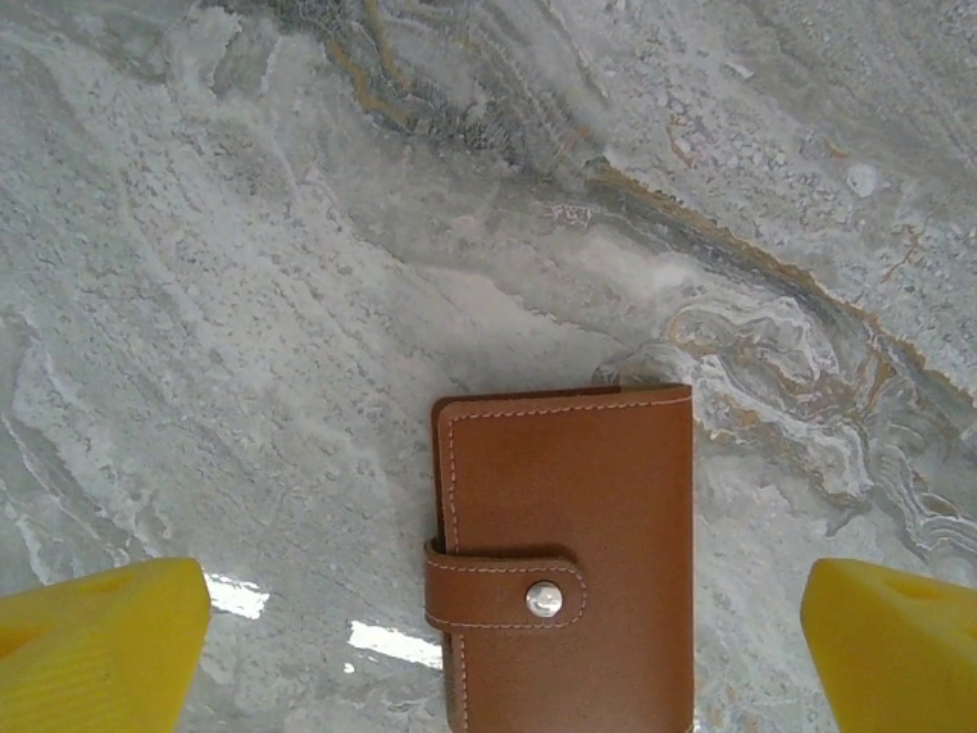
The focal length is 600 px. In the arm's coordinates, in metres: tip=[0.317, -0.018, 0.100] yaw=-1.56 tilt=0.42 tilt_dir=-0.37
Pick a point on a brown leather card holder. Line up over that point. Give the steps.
Brown leather card holder: pixel (570, 490)
Where the gripper would land: (463, 484)
Error right in the picture ≈ 0.029 m
Error up in the picture ≈ -0.002 m
Picture right, in the arm's axes = (cos(yaw), sin(yaw)) = (cos(-1.56), sin(-1.56)) = (0.011, -1.000)
Picture up, in the arm's axes = (-sin(yaw), cos(yaw)) = (1.000, 0.011)
Move = error right × picture right + error up × picture up = 0.029 × (0.011, -1.000) + (-0.002) × (1.000, 0.011) = (-0.002, -0.029) m
New position = tip + move = (0.317, -0.018) + (-0.002, -0.029) = (0.315, -0.047) m
Length of the move = √((-0.002)² + (-0.029)²) = 0.029 m
Lined up already (within 0.02 m)? 0.029 ≥ 0.02, so no
